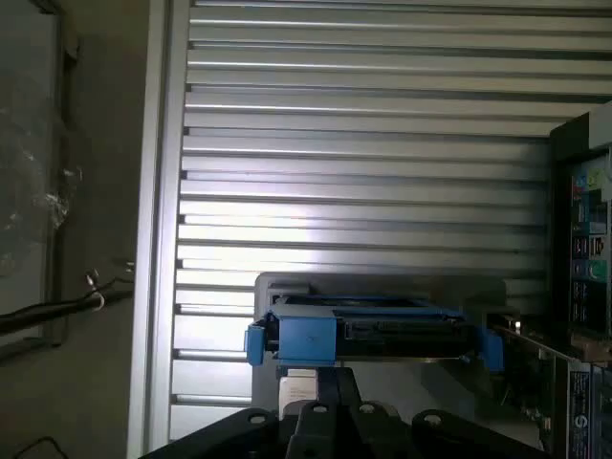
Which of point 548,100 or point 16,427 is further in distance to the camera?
point 16,427

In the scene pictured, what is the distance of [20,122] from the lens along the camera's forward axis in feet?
3.43

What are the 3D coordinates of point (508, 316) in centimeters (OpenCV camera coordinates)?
(14.9, 6.1, 27.4)

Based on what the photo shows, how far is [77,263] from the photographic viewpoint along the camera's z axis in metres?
1.16

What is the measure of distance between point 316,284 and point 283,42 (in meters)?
0.22

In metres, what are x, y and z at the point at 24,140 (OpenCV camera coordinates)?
(-0.786, -0.263, 1.041)

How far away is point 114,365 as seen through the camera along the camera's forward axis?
3.789 ft

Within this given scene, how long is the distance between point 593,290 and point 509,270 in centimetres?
6.1

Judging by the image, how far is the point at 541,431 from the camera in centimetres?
24.6

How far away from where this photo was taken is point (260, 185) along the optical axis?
1.101 ft

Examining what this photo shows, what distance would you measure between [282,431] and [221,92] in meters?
0.31

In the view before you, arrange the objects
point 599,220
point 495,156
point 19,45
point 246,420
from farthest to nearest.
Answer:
point 19,45 > point 495,156 > point 599,220 > point 246,420

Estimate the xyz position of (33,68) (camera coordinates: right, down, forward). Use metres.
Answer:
(-0.817, -0.499, 1.121)

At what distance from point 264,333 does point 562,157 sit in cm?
28.6

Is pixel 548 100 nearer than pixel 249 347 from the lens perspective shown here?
No

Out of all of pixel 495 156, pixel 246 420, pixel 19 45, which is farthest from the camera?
pixel 19 45

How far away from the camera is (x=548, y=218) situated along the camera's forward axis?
0.33 m

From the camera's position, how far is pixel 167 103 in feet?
1.13

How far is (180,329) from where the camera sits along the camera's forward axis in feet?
1.09

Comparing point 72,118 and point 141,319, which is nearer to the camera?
point 141,319

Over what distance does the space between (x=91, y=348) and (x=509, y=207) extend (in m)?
1.25

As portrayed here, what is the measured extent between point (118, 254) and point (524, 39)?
1.15 metres

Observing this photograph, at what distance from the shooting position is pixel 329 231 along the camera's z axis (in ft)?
1.09
